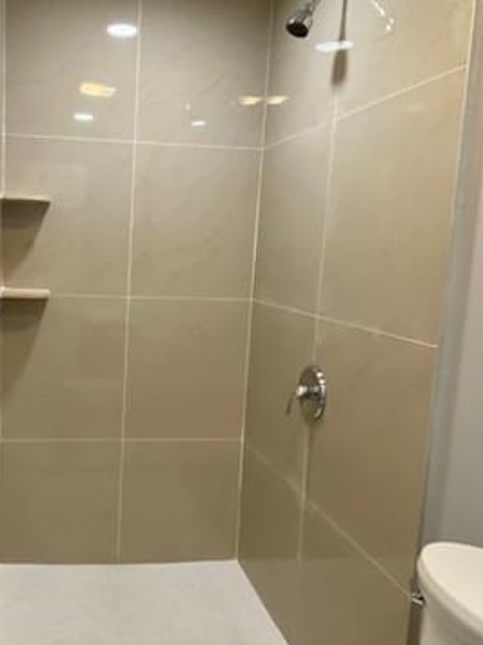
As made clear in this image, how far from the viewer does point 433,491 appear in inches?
58.6

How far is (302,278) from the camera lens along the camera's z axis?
2.11m

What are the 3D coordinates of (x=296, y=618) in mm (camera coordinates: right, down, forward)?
(158, 963, 2091)

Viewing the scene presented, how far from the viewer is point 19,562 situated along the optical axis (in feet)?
7.65

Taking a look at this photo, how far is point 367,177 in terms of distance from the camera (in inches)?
69.7

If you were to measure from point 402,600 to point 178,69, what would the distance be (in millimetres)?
1830

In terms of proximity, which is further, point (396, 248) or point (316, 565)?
point (316, 565)

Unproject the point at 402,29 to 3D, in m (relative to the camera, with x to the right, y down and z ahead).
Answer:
(0.36, -0.70, 1.65)

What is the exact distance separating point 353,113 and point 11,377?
144 centimetres

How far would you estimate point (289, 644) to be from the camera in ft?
7.03

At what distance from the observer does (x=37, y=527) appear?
2.34 m

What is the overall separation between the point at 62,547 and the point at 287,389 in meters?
1.10

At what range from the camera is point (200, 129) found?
7.74ft

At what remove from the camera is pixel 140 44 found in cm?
224

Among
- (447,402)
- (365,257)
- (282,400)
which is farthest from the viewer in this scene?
(282,400)

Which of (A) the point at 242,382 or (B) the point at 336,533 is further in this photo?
(A) the point at 242,382

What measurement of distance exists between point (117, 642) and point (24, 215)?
1520 millimetres

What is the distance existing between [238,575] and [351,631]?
84cm

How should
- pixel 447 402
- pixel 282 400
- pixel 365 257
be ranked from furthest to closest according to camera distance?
pixel 282 400 > pixel 365 257 > pixel 447 402

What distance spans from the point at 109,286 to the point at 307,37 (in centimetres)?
105

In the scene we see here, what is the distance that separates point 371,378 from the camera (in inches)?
67.5

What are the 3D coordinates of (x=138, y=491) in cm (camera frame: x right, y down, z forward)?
(-42, 68, 246)
